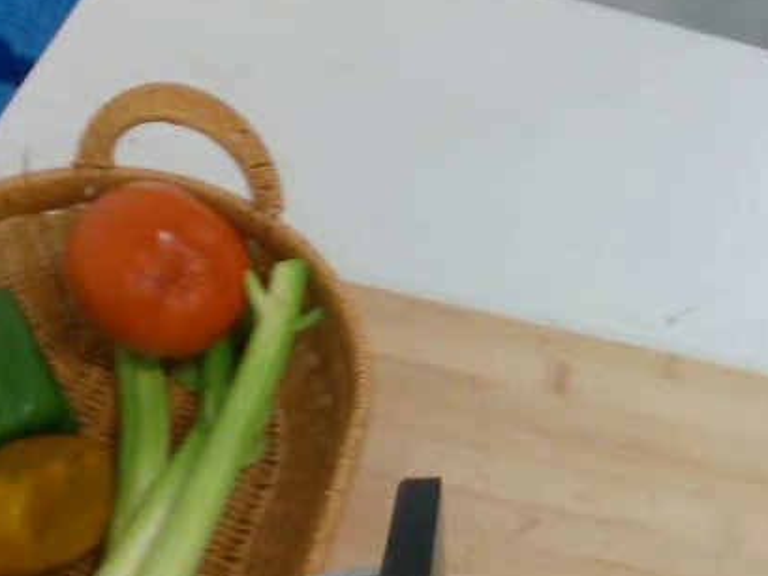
- required jaw opening for the tomato: 8.9 centimetres
